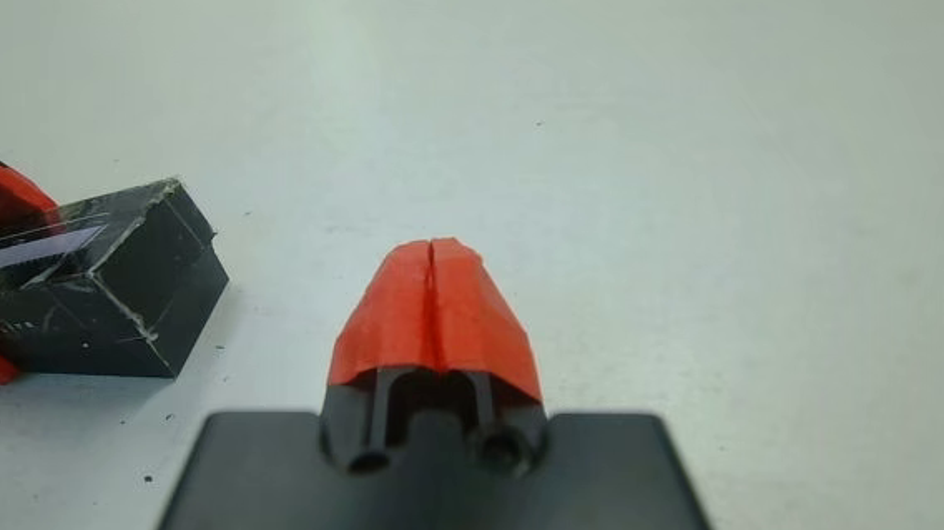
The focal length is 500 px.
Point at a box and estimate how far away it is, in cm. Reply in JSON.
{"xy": [103, 286], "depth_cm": 13.4}
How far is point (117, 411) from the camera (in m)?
0.156
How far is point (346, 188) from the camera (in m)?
0.225
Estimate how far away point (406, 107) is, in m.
0.271
